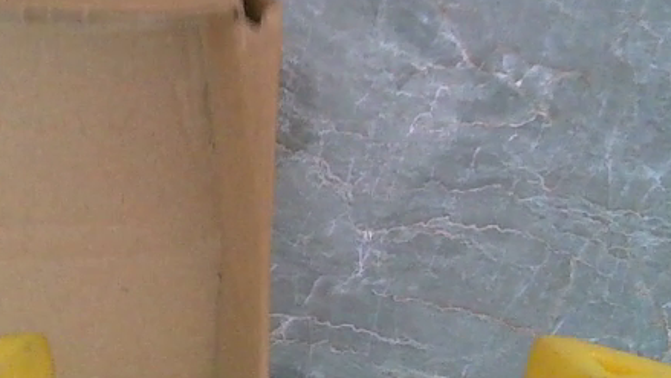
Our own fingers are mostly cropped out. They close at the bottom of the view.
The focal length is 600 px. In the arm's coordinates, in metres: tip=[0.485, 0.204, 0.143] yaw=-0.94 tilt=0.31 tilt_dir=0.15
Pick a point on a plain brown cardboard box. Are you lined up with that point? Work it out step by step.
Plain brown cardboard box: at (35, 123)
Going straight down, the gripper lands at: (245, 190)
Gap right in the picture ≈ -0.066 m
Gap up in the picture ≈ 0.021 m
Picture right, in the arm's axes = (cos(yaw), sin(yaw)) = (cos(-0.94), sin(-0.94)) = (0.590, -0.808)
Picture up, in the arm's axes = (-sin(yaw), cos(yaw)) = (0.808, 0.590)
Move = gap right × picture right + gap up × picture up = -0.066 × (0.590, -0.808) + 0.021 × (0.808, 0.590) = (-0.022, 0.066) m
Goal = tip + move = (0.485, 0.204) + (-0.022, 0.066) = (0.463, 0.270) m
Distance to move = √((-0.022)² + 0.066²) = 0.070 m
Lined up (within 0.02 m)? 0.070 ≥ 0.02, so no
